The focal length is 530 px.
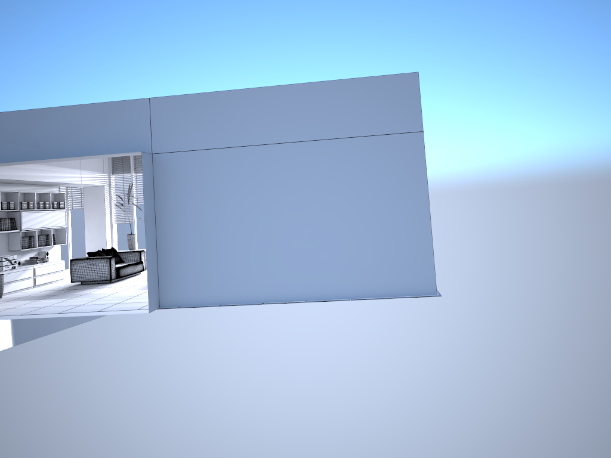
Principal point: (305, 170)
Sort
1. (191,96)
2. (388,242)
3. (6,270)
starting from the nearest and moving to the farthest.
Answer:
(388,242)
(191,96)
(6,270)

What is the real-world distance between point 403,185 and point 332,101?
153 centimetres

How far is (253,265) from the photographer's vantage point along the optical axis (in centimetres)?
741

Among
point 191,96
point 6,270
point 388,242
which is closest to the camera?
point 388,242

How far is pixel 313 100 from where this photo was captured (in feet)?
24.4

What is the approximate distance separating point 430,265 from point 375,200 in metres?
1.15

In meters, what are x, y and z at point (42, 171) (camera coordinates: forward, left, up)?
(11.41, 5.71, -0.02)

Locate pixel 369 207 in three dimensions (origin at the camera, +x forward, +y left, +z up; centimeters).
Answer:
(725, -88, -51)

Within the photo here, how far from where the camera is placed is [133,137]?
25.4ft

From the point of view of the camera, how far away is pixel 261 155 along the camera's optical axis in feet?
24.6

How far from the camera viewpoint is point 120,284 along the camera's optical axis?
10.5m

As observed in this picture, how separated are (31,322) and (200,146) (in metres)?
14.6

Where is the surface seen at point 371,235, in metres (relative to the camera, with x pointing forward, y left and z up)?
(7.22, -0.91, -0.90)

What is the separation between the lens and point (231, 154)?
7.54 meters

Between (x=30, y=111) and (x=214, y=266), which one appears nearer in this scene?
(x=214, y=266)

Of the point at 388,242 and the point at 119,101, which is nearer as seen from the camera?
the point at 388,242

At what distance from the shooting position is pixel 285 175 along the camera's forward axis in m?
7.42

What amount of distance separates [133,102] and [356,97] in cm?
327

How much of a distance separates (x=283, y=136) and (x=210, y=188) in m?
1.29

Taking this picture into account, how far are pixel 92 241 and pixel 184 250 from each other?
756cm

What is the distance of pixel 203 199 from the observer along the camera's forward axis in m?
7.55

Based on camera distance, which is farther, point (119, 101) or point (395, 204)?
point (119, 101)

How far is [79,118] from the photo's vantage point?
7.86 m
